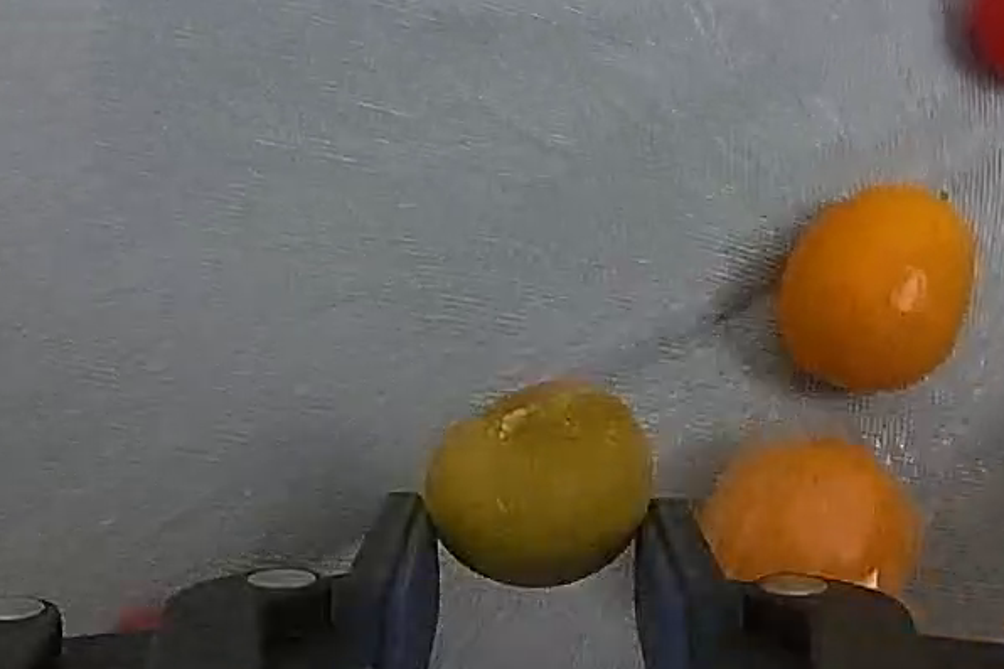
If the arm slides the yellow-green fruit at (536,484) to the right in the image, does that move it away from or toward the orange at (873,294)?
Toward.
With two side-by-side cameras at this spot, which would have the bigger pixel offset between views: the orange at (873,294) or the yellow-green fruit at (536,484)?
The yellow-green fruit.
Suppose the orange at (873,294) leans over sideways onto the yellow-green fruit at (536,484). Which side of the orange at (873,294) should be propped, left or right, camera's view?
Left.
